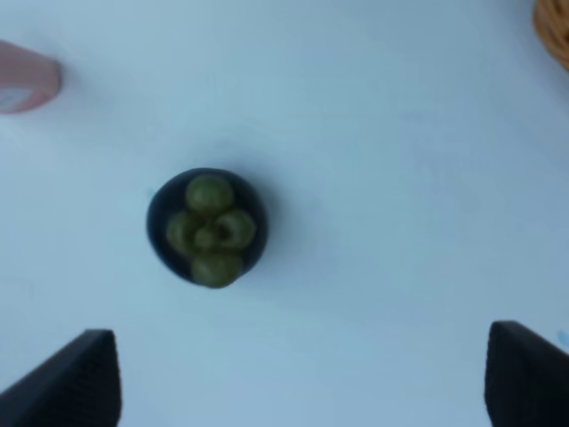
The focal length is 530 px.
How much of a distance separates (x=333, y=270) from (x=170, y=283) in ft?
0.325

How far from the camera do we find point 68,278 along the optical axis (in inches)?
12.93

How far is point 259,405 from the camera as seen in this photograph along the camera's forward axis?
1.086ft

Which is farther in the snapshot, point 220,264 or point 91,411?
point 220,264

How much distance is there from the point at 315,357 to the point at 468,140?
0.508 ft

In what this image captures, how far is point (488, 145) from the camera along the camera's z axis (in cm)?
30.5

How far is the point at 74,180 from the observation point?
0.321 m

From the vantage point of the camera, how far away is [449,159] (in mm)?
307

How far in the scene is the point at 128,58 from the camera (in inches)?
12.23

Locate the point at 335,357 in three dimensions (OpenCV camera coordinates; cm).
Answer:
(3.1, 8.4, 32.4)

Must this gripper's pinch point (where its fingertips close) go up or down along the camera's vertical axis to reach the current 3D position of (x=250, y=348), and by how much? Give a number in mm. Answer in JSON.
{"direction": "down", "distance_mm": 49}

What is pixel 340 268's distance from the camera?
31.7cm

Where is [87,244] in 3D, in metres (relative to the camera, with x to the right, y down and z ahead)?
(-0.119, 0.016, 0.325)

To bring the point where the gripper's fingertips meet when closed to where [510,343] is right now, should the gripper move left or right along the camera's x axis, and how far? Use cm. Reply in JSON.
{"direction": "right", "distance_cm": 3.8}

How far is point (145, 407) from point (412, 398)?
0.537ft

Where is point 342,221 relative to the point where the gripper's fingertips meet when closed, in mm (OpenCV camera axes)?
(29, -28, 195)

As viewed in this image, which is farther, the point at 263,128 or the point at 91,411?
the point at 263,128

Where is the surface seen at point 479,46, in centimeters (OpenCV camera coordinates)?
(10.8, -9.5, 30.0)

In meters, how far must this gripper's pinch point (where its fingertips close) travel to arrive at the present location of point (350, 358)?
0.214

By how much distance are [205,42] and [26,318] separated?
0.656ft

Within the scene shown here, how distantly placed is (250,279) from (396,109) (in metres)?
0.130

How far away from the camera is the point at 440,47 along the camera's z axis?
0.988 feet

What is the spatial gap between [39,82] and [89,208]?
0.247 ft

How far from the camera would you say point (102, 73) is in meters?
0.312

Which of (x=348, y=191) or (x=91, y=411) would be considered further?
(x=348, y=191)
